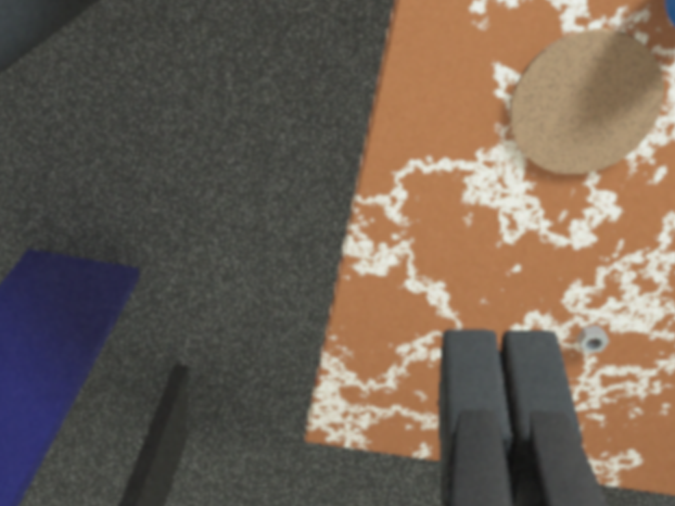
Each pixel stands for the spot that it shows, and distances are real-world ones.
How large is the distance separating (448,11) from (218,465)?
2.179 meters

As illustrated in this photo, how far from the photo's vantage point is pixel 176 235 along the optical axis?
1.641 metres

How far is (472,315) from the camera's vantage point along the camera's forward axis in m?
0.467

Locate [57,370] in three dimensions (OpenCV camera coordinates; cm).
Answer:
(-61.3, 26.1, 140.9)

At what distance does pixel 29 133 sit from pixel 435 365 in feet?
4.333

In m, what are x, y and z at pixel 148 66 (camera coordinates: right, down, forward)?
(-0.396, -0.393, 1.376)

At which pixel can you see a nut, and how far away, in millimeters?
[595, 337], 456 millimeters

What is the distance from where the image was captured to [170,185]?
1.551 metres

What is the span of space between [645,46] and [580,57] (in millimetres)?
35

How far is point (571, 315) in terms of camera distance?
0.458m

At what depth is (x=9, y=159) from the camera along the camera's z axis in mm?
1551

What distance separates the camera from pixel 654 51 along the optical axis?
33.8cm

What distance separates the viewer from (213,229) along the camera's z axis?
1.617 m

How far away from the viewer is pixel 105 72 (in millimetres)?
1395

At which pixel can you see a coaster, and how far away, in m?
(587, 100), 0.354 m
